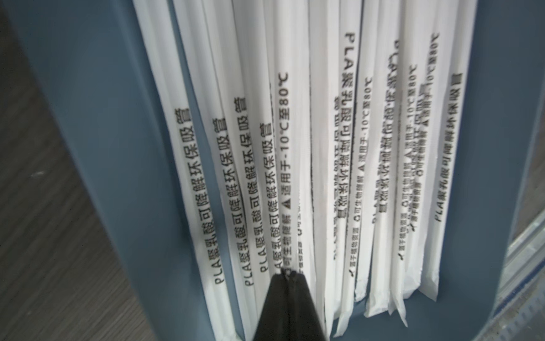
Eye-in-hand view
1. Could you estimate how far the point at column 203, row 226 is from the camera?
9.8 cm
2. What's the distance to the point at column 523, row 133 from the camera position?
10.0 cm
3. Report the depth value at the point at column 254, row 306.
11.4 cm
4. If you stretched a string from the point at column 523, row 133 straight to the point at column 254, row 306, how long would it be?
16.2 cm
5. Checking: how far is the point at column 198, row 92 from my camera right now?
8.4 cm
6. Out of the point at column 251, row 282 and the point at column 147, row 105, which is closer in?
the point at column 147, row 105
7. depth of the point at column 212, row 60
8.1 cm
